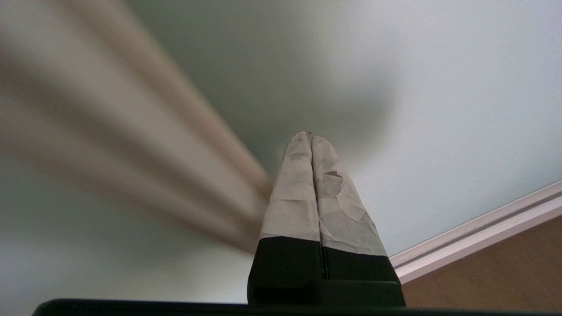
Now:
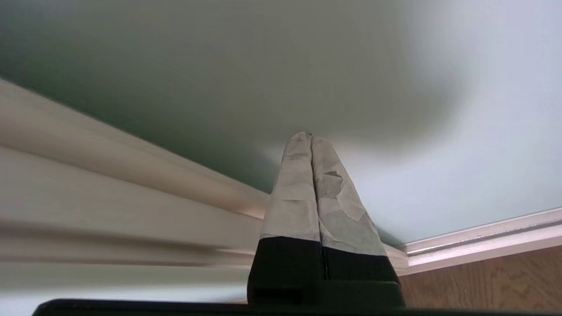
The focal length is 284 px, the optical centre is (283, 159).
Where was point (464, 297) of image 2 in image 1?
out of view
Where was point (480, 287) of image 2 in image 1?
out of view
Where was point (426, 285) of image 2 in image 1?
out of view
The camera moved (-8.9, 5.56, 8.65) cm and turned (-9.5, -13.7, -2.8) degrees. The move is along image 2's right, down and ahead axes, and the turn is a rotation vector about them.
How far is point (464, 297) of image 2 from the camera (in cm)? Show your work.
Same point in image 1: out of view, so can't triangulate
Depth by eye ≈ 55.5 cm
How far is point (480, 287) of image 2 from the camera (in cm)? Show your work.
Same point in image 1: out of view, so can't triangulate
Depth by eye ≈ 54.8 cm
